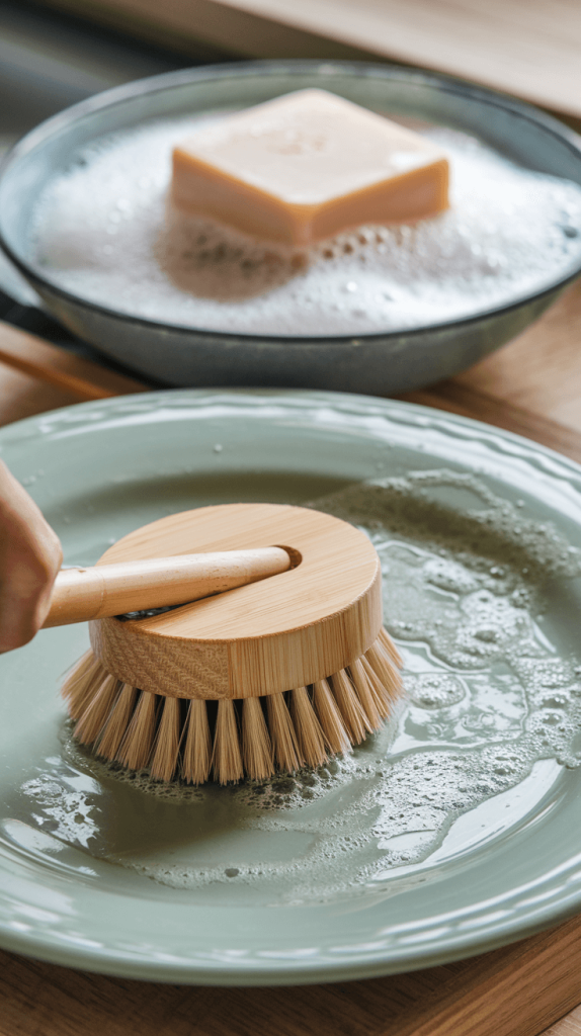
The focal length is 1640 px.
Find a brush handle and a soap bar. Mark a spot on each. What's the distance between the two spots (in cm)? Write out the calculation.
Brush handle: at (158, 583), depth ≈ 35.6 cm
Soap bar: at (308, 170), depth ≈ 53.3 cm
Difference in the image plane ≈ 13.2 cm
Depth difference = 53.3 - 35.6 = 17.7 cm
Total distance = √(difference in the image plane² + depth difference²) = √(13.2² + 17.7²) = 22.1 cm
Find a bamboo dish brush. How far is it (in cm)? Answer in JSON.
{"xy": [241, 653], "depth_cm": 35.1}
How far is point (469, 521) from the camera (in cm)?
44.5
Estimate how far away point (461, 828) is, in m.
0.350
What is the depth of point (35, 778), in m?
0.362
